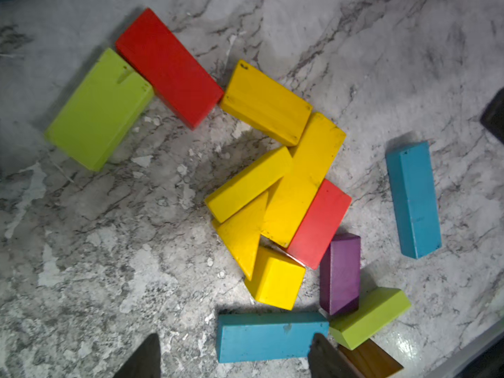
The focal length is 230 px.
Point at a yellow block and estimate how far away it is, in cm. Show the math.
Location: (257, 100)
Endpoints: (229, 83), (305, 126)
Apparent size = sqrt((305 - 229)**2 + (126 - 83)**2) = 87 px
True size ~ 5.7 cm
Distance from the camera = focal length * true size / apparent size = 230 * 5.7 / 87 = 15.1 cm
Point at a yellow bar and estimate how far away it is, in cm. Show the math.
Location: (267, 170)
Endpoints: (211, 212), (289, 154)
Apparent size = sqrt((289 - 211)**2 + (212 - 154)**2) = 97 px
True size ~ 5.9 cm
Distance from the camera = focal length * true size / apparent size = 230 * 5.9 / 97 = 14.0 cm
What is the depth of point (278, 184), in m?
0.159
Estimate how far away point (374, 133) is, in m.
0.187
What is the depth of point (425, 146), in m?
0.183
